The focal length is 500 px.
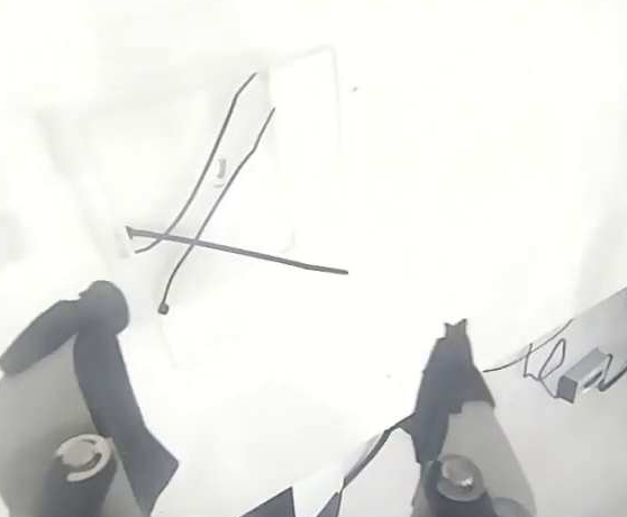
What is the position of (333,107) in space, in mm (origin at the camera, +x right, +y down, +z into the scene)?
(8, -65, 249)

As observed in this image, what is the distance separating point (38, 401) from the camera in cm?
9.6

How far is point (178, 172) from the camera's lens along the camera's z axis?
210mm

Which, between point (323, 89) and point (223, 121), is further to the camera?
point (323, 89)

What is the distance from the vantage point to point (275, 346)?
26.7 centimetres

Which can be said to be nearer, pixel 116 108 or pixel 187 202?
pixel 116 108

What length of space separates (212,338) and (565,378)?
7.586 feet

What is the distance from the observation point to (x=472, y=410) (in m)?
0.11

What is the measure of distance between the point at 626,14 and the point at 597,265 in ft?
0.66

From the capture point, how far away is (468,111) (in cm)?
30.6

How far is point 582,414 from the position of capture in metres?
2.48

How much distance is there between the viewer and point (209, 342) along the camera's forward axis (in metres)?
0.24

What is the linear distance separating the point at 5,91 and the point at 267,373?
0.17m

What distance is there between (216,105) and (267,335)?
4.49 inches

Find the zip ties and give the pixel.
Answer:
[229, 248]

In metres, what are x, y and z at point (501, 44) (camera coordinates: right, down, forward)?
(0.101, -0.110, 0.307)

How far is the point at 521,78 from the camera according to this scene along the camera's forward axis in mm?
326

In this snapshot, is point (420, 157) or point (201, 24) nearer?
point (201, 24)
